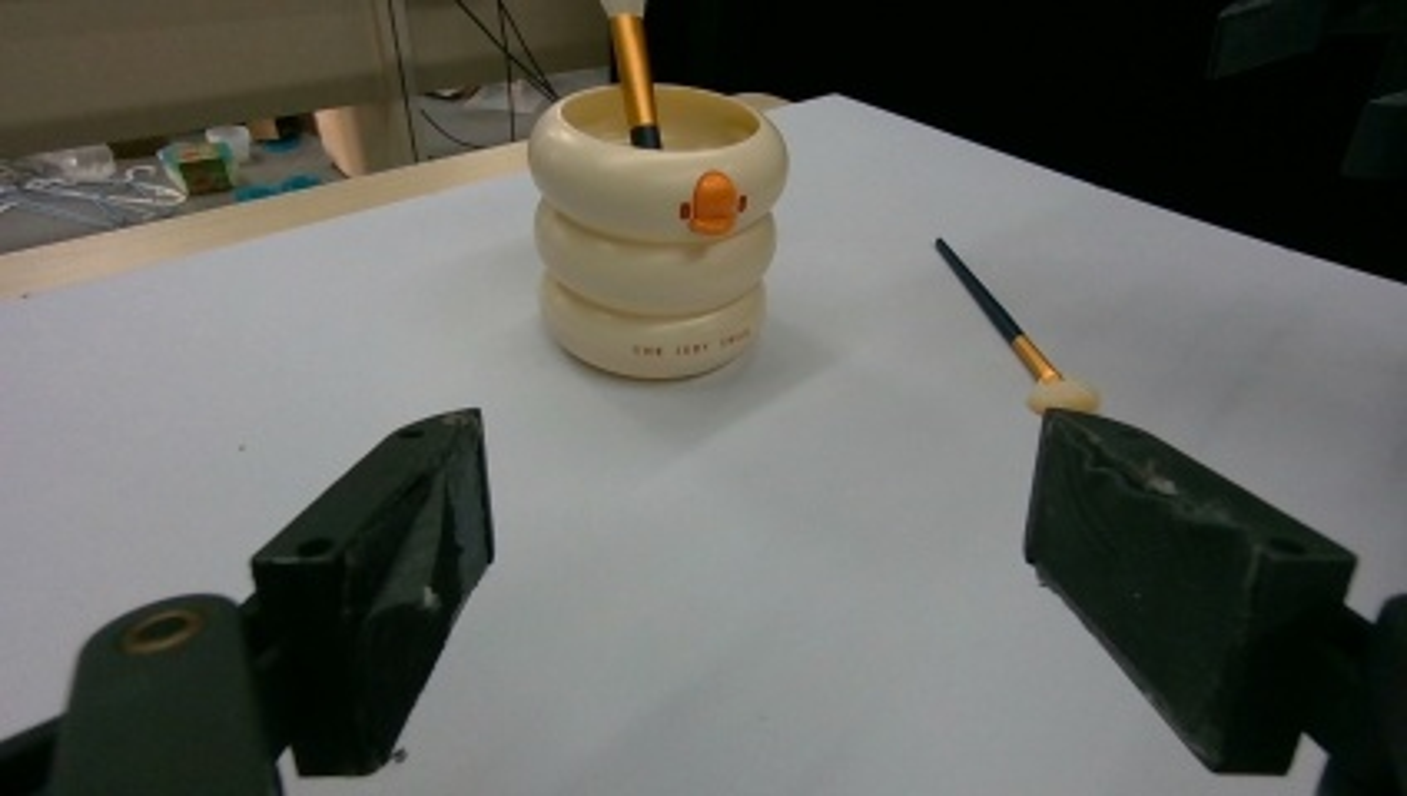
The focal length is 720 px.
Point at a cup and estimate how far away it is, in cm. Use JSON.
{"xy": [652, 220], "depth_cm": 25.8}
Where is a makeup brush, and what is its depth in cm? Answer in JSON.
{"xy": [1063, 389], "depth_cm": 32.4}
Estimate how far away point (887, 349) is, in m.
0.349
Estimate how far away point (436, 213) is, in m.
0.422
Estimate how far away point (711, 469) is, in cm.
27.6
